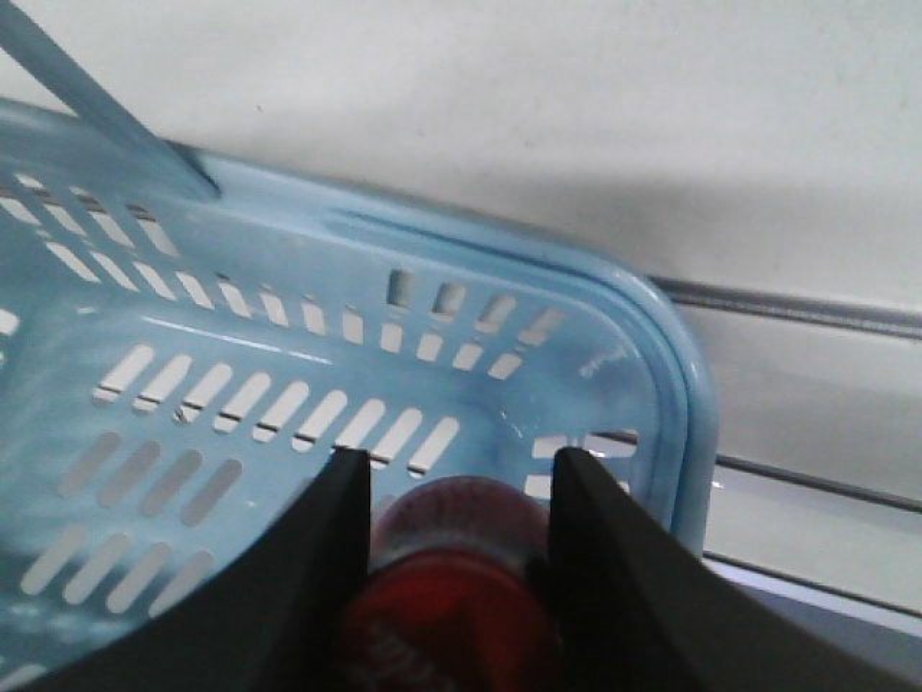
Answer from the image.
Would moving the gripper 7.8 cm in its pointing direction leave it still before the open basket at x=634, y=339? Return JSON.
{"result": false}
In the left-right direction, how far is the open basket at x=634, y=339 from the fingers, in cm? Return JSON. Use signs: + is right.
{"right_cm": 4.2}
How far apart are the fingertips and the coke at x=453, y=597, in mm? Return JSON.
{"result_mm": 31}
